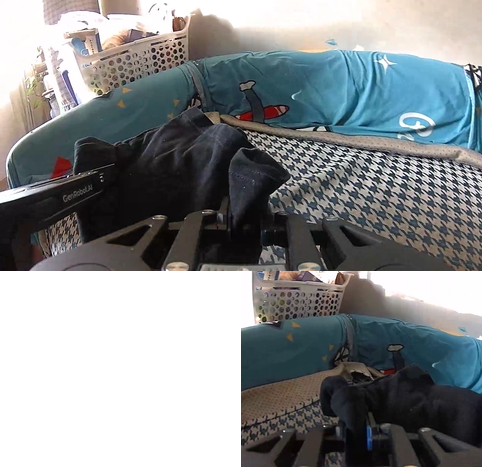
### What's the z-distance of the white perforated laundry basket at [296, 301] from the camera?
477 mm

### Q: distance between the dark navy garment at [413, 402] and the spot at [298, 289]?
447 mm

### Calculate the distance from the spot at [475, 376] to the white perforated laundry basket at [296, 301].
551 mm

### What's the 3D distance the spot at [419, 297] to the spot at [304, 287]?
375 mm

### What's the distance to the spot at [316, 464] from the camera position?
63 mm

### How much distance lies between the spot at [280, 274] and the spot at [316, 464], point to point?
501 mm

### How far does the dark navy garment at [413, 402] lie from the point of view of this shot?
189 mm

